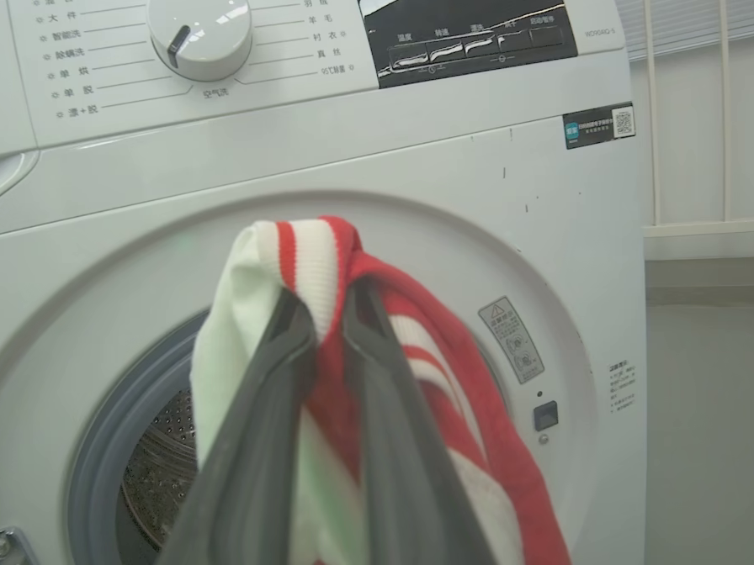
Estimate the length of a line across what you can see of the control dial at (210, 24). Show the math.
True span ~ 5.3 cm
Endpoints: (147, 24), (252, 24)
Span in pixels = 252 - 147 = 105 px
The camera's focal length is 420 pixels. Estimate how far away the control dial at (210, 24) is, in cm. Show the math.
Distance from the camera = focal length * true span / span in pixels = 420 * 5.3 / 105 = 21.2 cm
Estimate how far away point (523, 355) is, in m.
0.341
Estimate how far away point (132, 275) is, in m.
0.256
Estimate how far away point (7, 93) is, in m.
0.216
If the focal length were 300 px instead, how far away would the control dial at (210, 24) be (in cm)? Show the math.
Distance from the camera = focal length * true span / span in pixels = 300 * 5.3 / 105 = 15.1 cm
